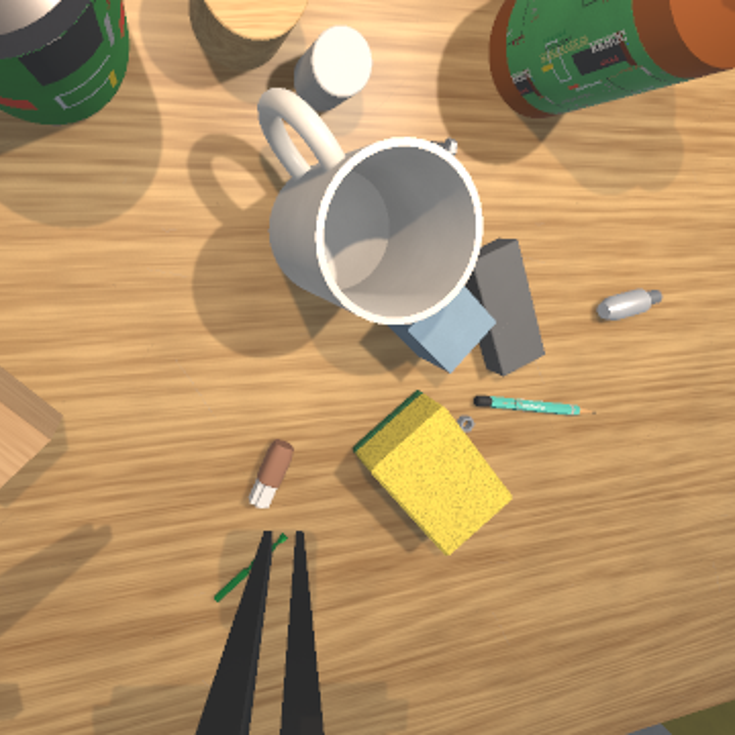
Q: Tool tip moves 3 inches along its heading. Still short of the block seen at [507, 307] afterwards?
A: yes
Q: how far is the plug seen at [270, 472] away from the gripper tips
(Unit: inches)
A: 5.2 inches
Q: gripper pushed 8 inches where it points... still short of the drill bit?
A: no
Q: would 3 inches of forward travel leave the gripper short of the cylinder seen at [333, 68]
A: yes
Q: how far to the mug from gripper tips in each direction
(Unit: inches)
A: right: 1.5 inches; up: 3.7 inches; forward: 6.0 inches
